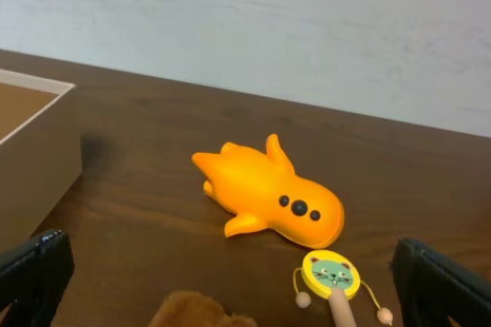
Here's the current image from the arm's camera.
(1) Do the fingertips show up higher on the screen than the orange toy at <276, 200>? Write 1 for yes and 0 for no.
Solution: 0.
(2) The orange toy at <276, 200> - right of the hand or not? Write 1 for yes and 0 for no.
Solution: 1
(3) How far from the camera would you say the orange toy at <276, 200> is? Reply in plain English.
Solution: Roughly 303mm.
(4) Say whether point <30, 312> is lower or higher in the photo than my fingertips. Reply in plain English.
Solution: Point <30, 312> is lower in the photo.
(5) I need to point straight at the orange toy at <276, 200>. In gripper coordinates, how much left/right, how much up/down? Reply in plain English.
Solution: Shift 40mm right and 107mm down.
